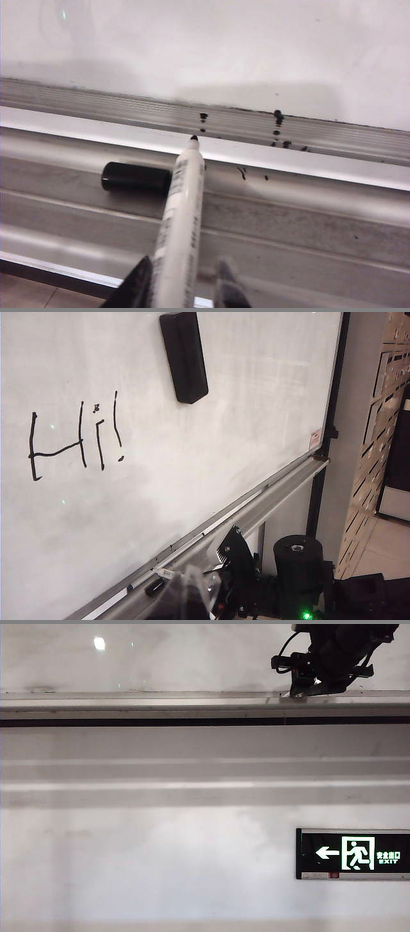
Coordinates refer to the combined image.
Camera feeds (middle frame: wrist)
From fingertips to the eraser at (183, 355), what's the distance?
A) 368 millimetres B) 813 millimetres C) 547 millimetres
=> A
